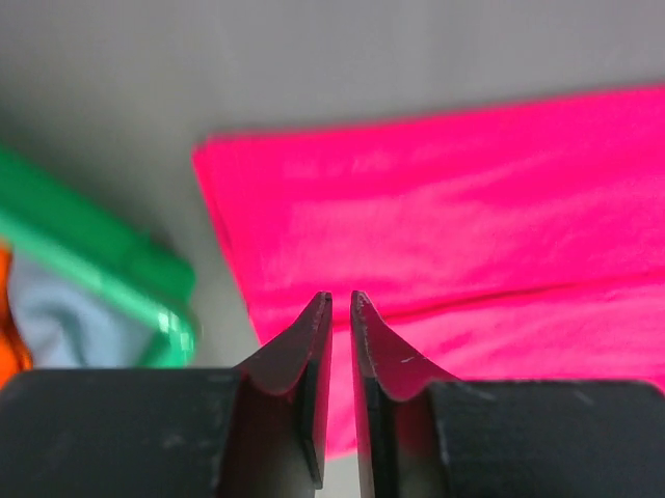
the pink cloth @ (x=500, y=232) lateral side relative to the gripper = right
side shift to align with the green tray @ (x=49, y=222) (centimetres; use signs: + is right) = -12.5
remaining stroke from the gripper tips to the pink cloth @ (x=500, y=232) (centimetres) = 7.2
